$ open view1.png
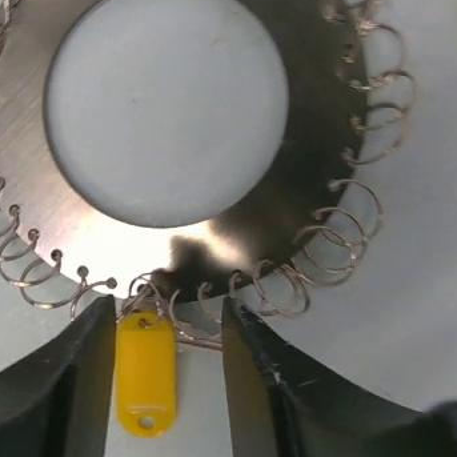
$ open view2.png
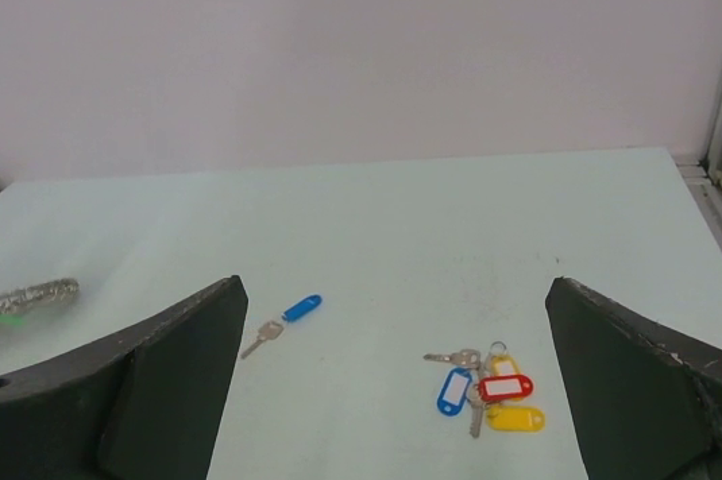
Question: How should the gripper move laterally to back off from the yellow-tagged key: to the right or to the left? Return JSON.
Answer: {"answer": "left"}

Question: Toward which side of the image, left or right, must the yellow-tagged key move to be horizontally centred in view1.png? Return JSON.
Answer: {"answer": "right"}

